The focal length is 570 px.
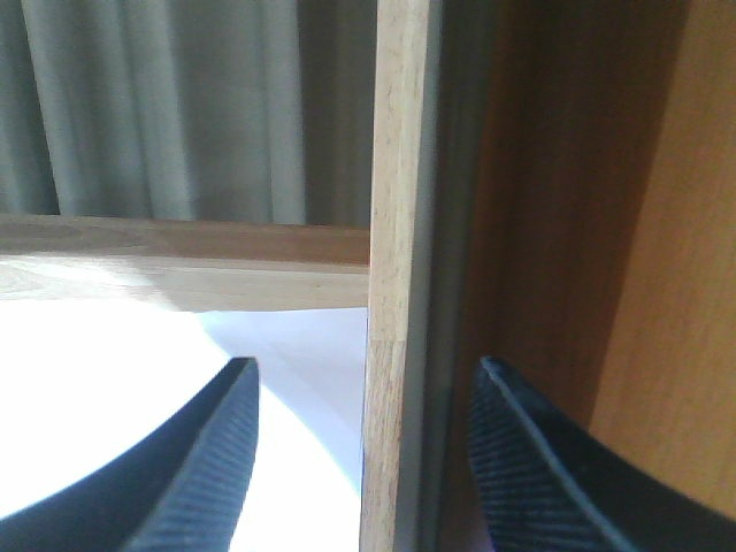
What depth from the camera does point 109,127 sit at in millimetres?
637

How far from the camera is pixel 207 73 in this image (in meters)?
0.600

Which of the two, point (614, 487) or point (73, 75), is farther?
point (73, 75)

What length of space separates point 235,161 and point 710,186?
494 mm

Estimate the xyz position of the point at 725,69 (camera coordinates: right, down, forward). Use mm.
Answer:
(170, -90, 272)

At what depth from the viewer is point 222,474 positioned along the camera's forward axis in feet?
0.306

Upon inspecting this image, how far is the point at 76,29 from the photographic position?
1.930 feet

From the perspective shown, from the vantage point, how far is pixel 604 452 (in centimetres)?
8.2

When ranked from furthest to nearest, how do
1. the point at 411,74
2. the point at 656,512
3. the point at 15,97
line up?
the point at 15,97
the point at 411,74
the point at 656,512

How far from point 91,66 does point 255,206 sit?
8.82 inches

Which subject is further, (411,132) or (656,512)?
(411,132)

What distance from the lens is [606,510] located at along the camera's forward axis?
0.066 metres

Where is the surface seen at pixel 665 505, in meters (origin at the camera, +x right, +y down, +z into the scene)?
(0.036, 0.029, 0.069)

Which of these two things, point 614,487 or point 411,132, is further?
point 411,132

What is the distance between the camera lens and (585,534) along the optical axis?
0.066 m

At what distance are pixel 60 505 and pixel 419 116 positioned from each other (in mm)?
106

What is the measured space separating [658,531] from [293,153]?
2.010 ft

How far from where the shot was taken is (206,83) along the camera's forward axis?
605mm

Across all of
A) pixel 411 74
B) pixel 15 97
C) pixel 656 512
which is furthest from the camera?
pixel 15 97

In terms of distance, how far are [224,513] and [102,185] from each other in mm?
638

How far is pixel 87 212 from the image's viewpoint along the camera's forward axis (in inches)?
25.72

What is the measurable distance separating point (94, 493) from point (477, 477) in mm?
71

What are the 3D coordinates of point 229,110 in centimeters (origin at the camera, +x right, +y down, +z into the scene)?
(-15.1, -16.2, 62.4)
